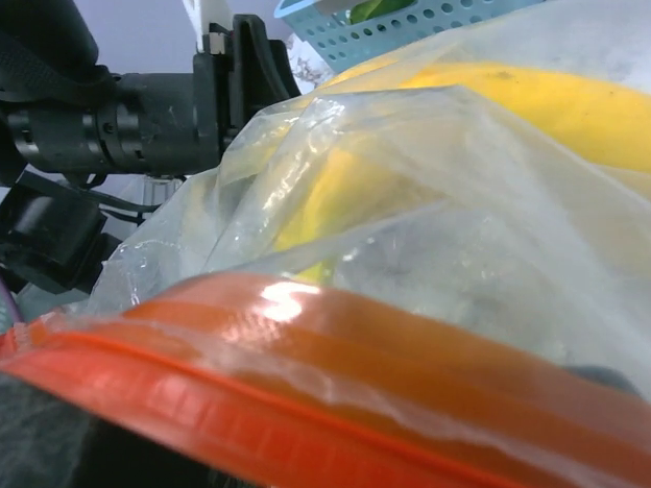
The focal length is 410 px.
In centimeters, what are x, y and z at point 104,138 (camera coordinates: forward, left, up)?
(21.6, 11.7, 5.6)

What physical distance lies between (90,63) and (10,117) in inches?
2.21

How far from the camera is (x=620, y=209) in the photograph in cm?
10.4

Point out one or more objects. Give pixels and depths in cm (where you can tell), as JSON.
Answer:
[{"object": "zip-top bag", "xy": [479, 234]}, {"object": "basket", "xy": [458, 17], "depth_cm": 27.9}]

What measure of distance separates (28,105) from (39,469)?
24.6 cm

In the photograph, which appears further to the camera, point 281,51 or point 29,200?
point 29,200

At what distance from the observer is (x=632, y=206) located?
10.3 centimetres

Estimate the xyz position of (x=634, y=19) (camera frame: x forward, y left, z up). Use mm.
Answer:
(228, -172, 125)

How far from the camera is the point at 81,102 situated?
0.206m

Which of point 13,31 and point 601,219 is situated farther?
point 13,31

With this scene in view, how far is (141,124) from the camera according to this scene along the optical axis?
212 mm

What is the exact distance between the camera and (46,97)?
199 mm

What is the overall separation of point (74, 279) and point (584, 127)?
39.8 cm

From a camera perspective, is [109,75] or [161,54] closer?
[109,75]

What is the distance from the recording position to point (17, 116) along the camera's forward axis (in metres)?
0.216

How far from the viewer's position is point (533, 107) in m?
0.126

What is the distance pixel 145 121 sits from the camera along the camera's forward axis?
211 millimetres

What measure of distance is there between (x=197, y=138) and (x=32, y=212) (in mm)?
219
